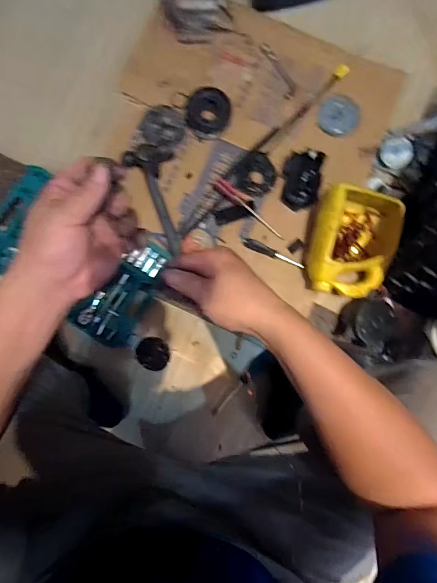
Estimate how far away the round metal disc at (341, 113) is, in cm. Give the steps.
Edges: (316, 116), (360, 116)
Physical size ≈ 10.9 cm
Apparent size = 360 - 316 = 44 px
Focal length ≈ 350 px
Depth = focal length · physical size / apparent size = 350 · 10.9 / 44 = 86.7 cm
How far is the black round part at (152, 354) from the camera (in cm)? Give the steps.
Edges: (134, 354), (170, 354)
Physical size ≈ 8.2 cm
Apparent size = 170 - 134 = 36 px
Depth = focal length · physical size / apparent size = 350 · 8.2 / 36 = 79.7 cm
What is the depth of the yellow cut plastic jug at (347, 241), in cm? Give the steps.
Edges: (365, 188), (338, 296)
Physical size ≈ 24.5 cm
Apparent size = √((365 - 338)² + (296 - 188)²) = 111 px
Depth = focal length · physical size / apparent size = 350 · 24.5 / 111 = 77.3 cm
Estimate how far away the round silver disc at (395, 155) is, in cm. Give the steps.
Edges: (377, 155), (413, 155)
Physical size ≈ 8.7 cm
Apparent size = 413 - 377 = 36 px
Depth = focal length · physical size / apparent size = 350 · 8.7 / 36 = 84.6 cm
